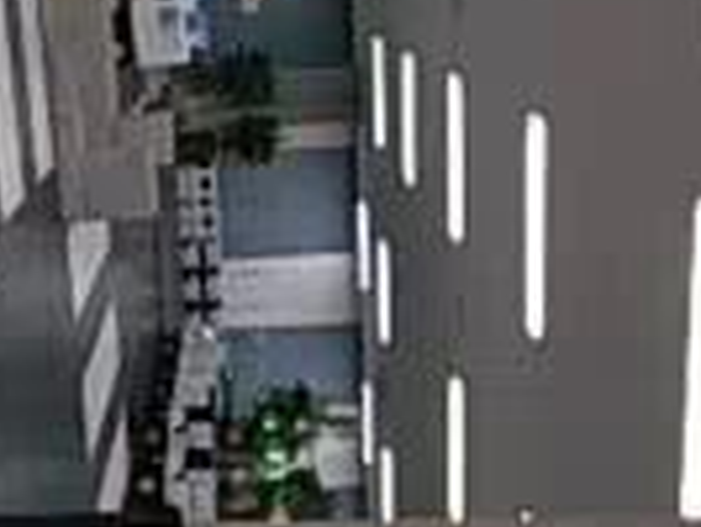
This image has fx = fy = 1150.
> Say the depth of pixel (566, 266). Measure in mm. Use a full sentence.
The z-distance from the camera to pixel (566, 266) is 6127 mm.
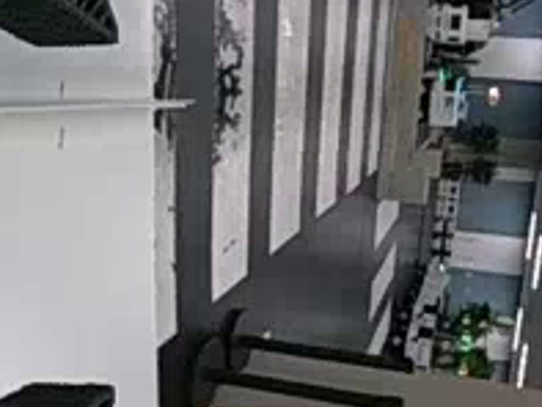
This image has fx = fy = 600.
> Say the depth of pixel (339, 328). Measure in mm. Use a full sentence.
The z-distance from the camera to pixel (339, 328) is 5450 mm.
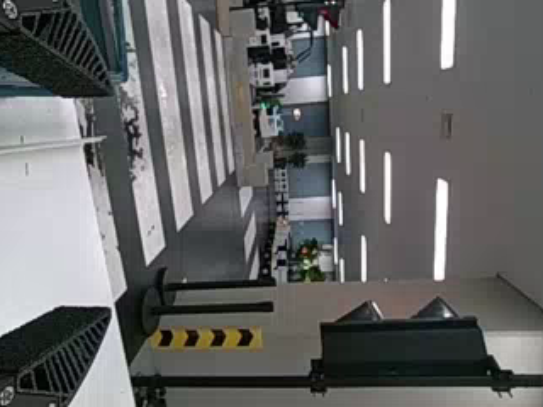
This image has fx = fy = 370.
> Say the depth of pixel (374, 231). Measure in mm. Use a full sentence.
The z-distance from the camera to pixel (374, 231) is 7737 mm.
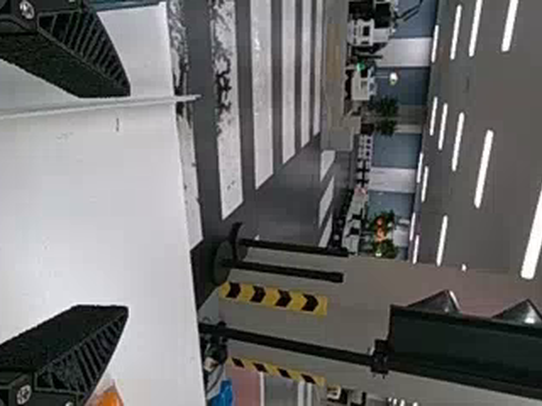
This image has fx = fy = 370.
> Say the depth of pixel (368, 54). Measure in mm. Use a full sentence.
The z-distance from the camera to pixel (368, 54) is 9288 mm.
